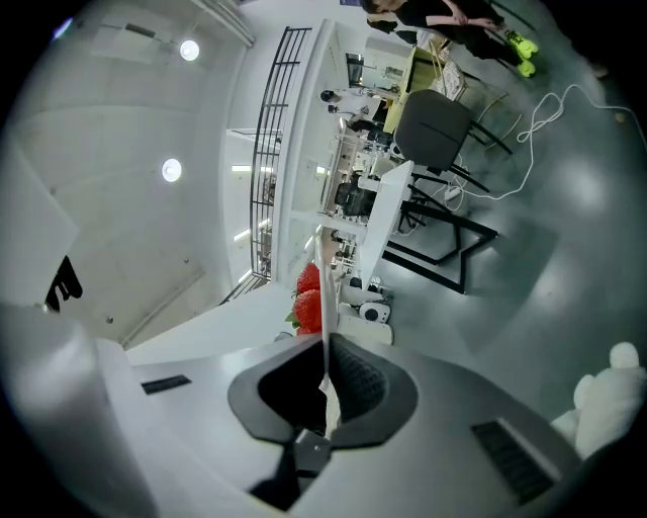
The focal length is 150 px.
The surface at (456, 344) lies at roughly 77 cm from the camera.
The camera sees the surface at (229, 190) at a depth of 517 cm.
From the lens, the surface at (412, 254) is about 125 cm away.
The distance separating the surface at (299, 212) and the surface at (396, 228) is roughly 242 cm.
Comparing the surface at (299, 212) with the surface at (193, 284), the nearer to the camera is the surface at (299, 212).
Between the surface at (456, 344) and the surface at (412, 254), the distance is 79 cm.
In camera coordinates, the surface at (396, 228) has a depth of 267 cm.
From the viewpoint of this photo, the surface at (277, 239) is 430 cm away.
